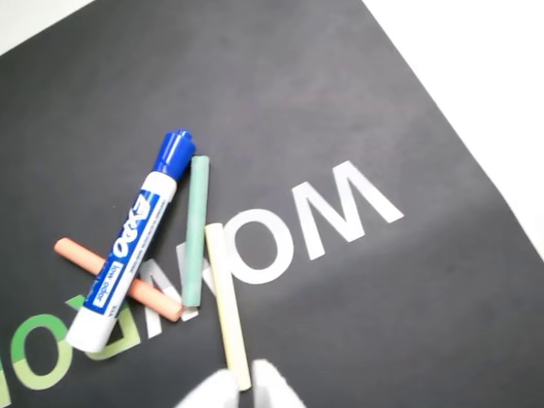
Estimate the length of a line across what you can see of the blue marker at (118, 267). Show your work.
True size ≈ 11.9 cm
Endpoints: (80, 350), (181, 130)
Size in the image = √((181 - 80)² + (350 - 130)²) = 242 px
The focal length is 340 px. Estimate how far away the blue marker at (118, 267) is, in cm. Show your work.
Depth = focal length · true size / size in the image = 340 · 11.9 / 242 = 16.7 cm
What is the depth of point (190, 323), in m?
0.178
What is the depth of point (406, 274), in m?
0.165
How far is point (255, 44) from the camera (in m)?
0.199
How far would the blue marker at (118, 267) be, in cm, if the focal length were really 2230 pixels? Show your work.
Depth = focal length · true size / size in the image = 2230 · 11.9 / 242 = 109.7 cm
